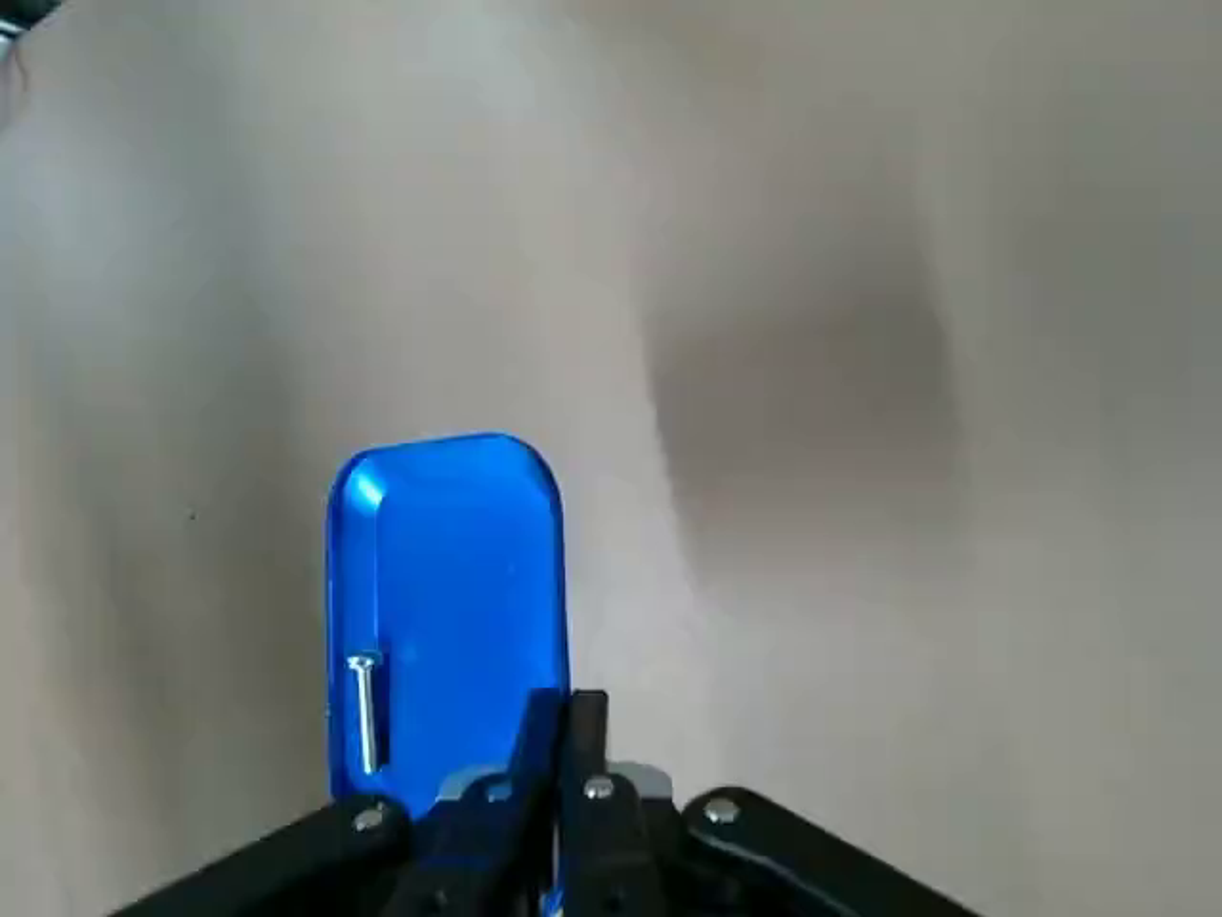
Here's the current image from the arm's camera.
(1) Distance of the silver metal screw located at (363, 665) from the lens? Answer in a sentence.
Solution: The distance from the camera to the silver metal screw located at (363, 665) is 16.9 cm.
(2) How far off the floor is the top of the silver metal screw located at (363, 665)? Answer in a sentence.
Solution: Measured up from the floor, the highest point of the silver metal screw located at (363, 665) is at 13.9 cm.
